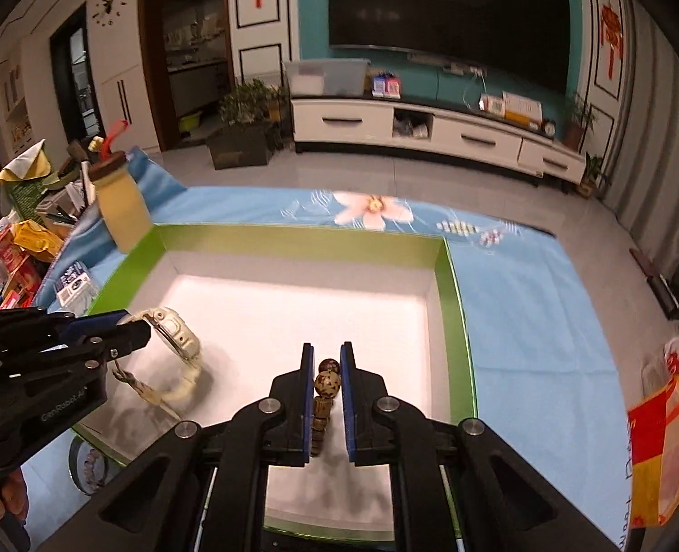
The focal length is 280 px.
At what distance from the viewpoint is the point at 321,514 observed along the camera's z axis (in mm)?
129

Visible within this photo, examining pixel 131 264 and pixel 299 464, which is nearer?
pixel 299 464

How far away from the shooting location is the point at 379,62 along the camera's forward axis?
4.605ft

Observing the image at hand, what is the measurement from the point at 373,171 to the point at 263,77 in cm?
107.2

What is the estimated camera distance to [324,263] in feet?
0.79

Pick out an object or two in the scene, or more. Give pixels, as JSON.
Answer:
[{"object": "brown bracelet", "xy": [327, 383]}]

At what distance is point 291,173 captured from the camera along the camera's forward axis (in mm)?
1476

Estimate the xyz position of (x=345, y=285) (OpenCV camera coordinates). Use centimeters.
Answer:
(0.6, 0.9, 25.8)

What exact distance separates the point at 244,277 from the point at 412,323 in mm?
167

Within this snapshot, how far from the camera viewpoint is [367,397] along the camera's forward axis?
0.273 feet

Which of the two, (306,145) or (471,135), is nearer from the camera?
(471,135)

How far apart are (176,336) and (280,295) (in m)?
0.12

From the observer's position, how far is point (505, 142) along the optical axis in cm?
135.2

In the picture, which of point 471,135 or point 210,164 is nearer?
point 471,135

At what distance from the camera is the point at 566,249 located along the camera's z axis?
107.6cm

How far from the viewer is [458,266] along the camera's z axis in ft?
0.97

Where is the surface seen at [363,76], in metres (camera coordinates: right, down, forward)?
(0.143, -1.125, 1.276)

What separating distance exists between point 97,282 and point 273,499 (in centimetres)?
32.2
